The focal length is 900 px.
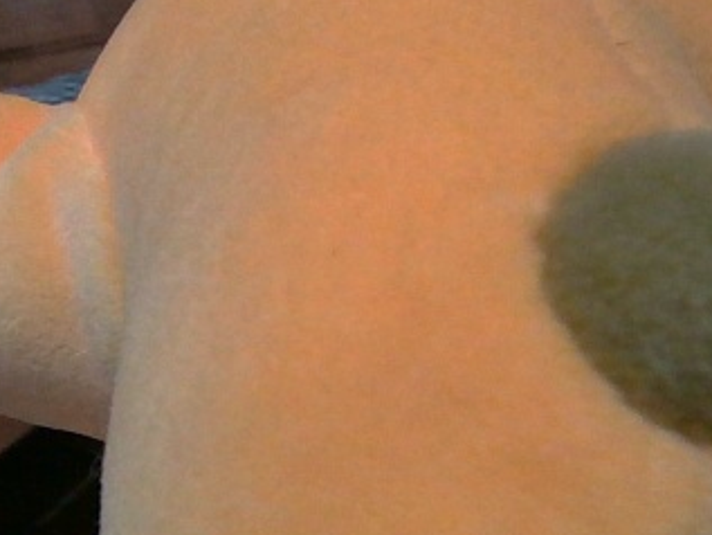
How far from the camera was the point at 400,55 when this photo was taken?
0.073 meters

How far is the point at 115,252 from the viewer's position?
0.320ft

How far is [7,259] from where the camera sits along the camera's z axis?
105mm

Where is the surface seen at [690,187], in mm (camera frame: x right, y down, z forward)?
(22, -5, 60)

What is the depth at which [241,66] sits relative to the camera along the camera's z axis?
8.5 centimetres

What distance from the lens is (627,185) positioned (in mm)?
63

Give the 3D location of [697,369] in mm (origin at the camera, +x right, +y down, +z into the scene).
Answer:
(21, 6, 55)

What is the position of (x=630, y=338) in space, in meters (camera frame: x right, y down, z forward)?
(0.017, 0.005, 0.058)

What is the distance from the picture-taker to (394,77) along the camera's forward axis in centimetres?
7.1

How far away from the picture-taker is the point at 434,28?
0.075m

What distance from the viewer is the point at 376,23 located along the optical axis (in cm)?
7.7

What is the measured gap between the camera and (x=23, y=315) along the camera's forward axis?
0.340 ft
